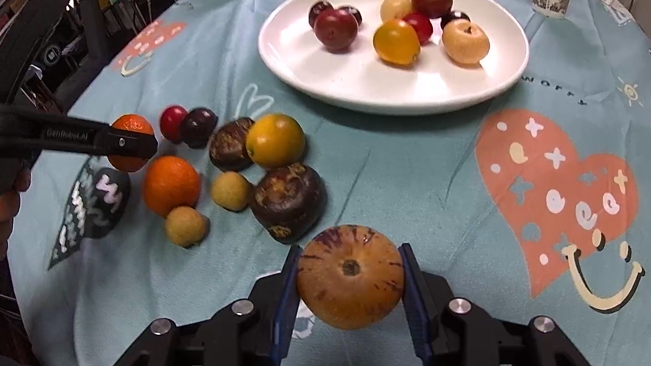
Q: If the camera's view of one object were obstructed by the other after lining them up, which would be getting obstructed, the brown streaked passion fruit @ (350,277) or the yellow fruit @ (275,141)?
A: The yellow fruit.
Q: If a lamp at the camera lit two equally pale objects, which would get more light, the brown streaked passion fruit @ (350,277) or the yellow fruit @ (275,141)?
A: The brown streaked passion fruit.
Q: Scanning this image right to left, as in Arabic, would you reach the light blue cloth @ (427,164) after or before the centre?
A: Before.
